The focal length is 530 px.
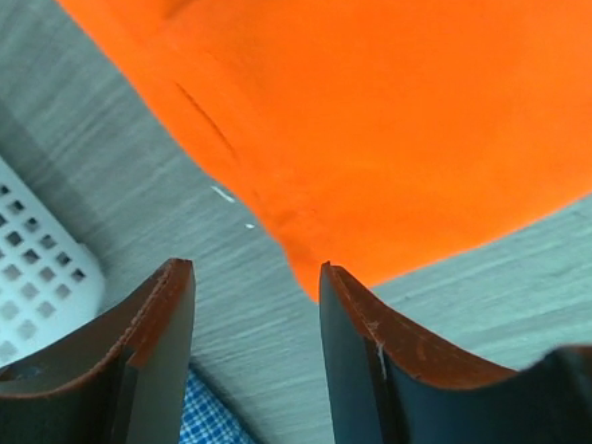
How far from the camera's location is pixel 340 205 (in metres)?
0.197

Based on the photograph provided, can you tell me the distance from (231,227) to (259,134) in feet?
0.167

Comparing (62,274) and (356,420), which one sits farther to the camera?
(62,274)

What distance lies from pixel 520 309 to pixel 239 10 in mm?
150

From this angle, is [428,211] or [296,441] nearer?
[428,211]

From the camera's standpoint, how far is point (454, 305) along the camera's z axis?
21.3 centimetres

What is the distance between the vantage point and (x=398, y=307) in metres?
0.222

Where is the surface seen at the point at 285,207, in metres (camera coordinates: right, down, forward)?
(-0.004, -0.006, 0.206)

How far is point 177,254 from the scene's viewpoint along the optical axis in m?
0.248

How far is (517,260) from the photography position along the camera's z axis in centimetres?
19.4

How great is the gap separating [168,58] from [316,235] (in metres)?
0.086

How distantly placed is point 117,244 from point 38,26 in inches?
4.19

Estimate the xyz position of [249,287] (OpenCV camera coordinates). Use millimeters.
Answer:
(-22, 30, 244)

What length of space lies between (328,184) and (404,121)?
0.120 ft

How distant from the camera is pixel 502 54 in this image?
6.11 inches

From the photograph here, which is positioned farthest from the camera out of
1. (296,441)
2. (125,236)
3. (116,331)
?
(296,441)

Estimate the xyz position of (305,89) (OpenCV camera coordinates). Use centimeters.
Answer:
(0.3, -4.6, 18.1)

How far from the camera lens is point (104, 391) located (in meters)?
0.064

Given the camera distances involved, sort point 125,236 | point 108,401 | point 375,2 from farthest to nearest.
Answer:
point 125,236 > point 375,2 > point 108,401

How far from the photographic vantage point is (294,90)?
0.597 ft

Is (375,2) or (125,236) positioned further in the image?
(125,236)

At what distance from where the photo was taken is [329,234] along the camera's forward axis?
0.203 metres

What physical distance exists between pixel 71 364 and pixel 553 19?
0.148 m
